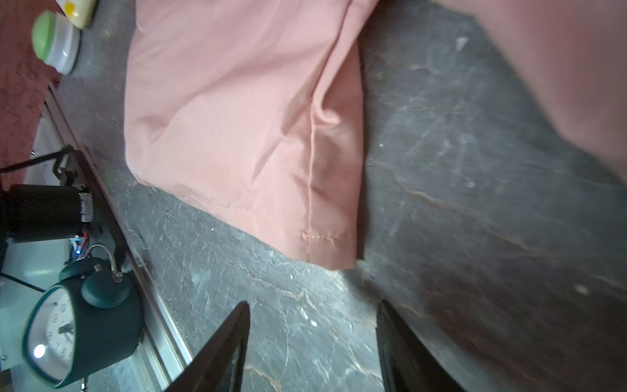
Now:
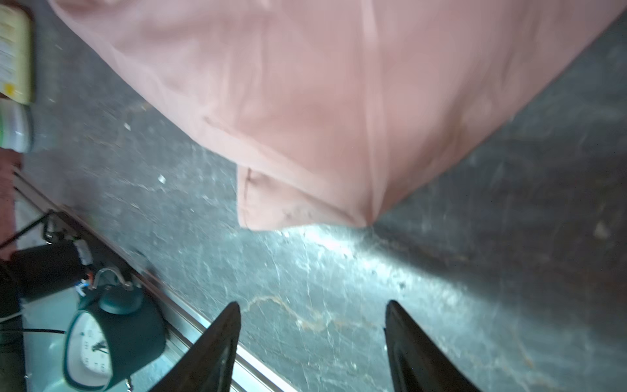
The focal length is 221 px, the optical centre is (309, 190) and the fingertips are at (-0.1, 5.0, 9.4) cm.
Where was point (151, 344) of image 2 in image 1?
[121, 345]
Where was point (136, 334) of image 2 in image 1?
[107, 331]
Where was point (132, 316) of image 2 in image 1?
[110, 309]
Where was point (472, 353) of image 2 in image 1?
out of view
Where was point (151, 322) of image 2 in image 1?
[128, 319]
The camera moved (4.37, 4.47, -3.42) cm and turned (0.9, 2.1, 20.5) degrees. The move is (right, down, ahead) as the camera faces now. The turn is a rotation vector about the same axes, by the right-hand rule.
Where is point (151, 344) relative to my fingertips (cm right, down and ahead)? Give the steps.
In image 1: (121, 345)
Lens distortion: small
Without the rotation = (121, 345) rotated by (-0.9, -2.1, -20.5) degrees = (175, 415)
Shift in y = 415 - 344 = 71 px
Pixels from centre = 415 - 190 = 225 px
Depth = (focal length * move down - pixels from centre * move ahead) / shift = (221 * 4.47 - 225 * (-3.42)) / 71 = (987.87 - (-769.5)) / 71 = 1757.37 / 71 = 24.8 cm
Right of the camera: about -17.8 cm
Down from the camera: about 16.3 cm
Offset = (right, down, depth) - fingertips = (-17.8, 16.3, 24.8) - (-0.1, 5.0, 9.4) = (-17.7, 11.3, 15.4) cm
Would the fingertips close on that exact spot? no
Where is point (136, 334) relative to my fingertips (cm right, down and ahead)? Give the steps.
In image 1: (107, 331)
Lens distortion: small
Without the rotation = (107, 331) rotated by (-0.9, -2.1, -20.5) degrees = (156, 407)
Shift in y = 407 - 334 = 73 px
Pixels from centre = 407 - 190 = 217 px
Depth = (focal length * move down - pixels from centre * move ahead) / shift = (221 * 4.47 - 217 * (-3.42)) / 73 = (987.87 - (-742.14)) / 73 = 1730.01 / 73 = 23.7 cm
Right of the camera: about -18.7 cm
Down from the camera: about 14.5 cm
Offset = (right, down, depth) - fingertips = (-18.7, 14.5, 23.7) - (-0.1, 5.0, 9.4) = (-18.6, 9.5, 14.3) cm
Would the fingertips close on that exact spot? no
